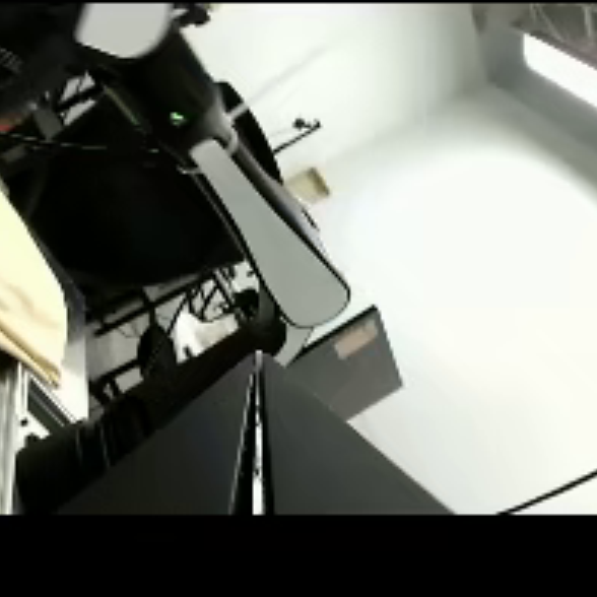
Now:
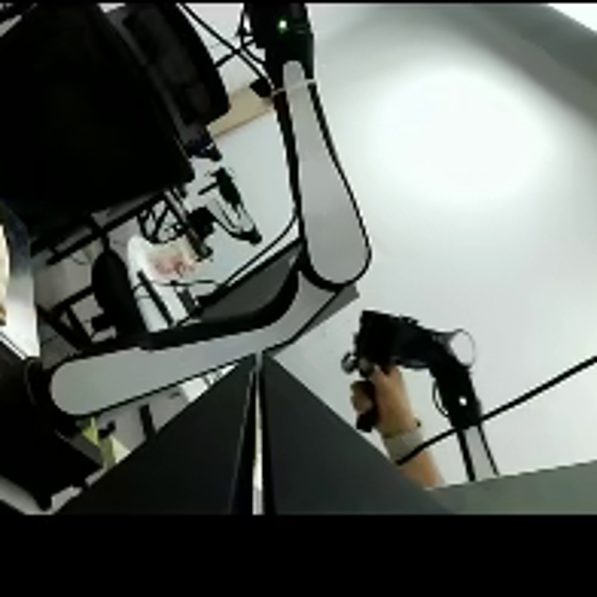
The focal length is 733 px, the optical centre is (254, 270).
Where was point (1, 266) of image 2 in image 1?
[59, 331]
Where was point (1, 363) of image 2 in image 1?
[54, 427]
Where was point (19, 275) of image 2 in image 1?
[74, 342]
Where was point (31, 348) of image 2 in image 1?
[81, 412]
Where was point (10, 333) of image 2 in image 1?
[63, 398]
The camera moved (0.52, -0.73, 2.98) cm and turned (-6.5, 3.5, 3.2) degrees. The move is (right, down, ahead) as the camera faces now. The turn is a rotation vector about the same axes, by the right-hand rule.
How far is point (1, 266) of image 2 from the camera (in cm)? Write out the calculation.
Same point in image 1: (59, 331)
Lens distortion: small
With the camera's turn undone = (59, 331) rotated by (6.5, -3.5, -3.2) degrees = (13, 260)
Shift in x = 13 - 1 = 12 px
Pixels from centre = 13 - 254 = -241 px
Depth = (focal length × move right - pixels from centre × move ahead) / shift = (733 × 0.52 - (-241) × 2.98) / 12 = (381.16 - (-718.18)) / 12 = 1099.34 / 12 = 91.6 cm
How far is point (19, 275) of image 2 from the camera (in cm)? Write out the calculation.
Same point in image 1: (74, 342)
Lens distortion: small
With the camera's turn undone = (74, 342) rotated by (6.5, -3.5, -3.2) degrees = (29, 270)
Shift in x = 29 - 19 = 10 px
Pixels from centre = 29 - 254 = -225 px
Depth = (focal length × move right - pixels from centre × move ahead) / shift = (733 × 0.52 - (-225) × 2.98) / 10 = (381.16 - (-670.5)) / 10 = 1051.66 / 10 = 105.2 cm
